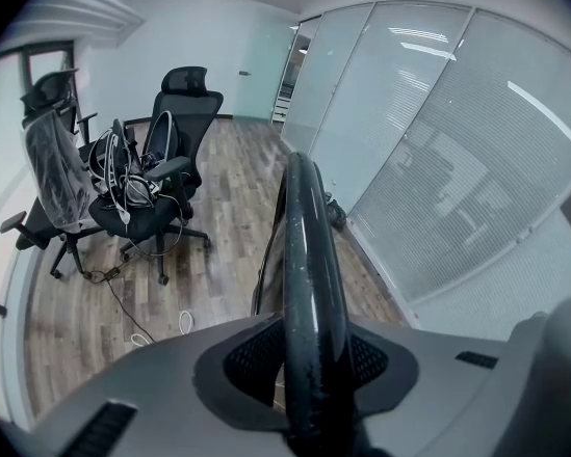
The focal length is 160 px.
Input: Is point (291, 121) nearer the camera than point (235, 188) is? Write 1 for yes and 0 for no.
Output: 0
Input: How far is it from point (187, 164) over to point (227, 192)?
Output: 0.91 metres
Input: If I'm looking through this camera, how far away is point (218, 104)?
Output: 0.78 metres
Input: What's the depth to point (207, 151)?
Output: 1.99 metres
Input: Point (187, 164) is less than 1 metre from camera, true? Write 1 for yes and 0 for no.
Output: 1
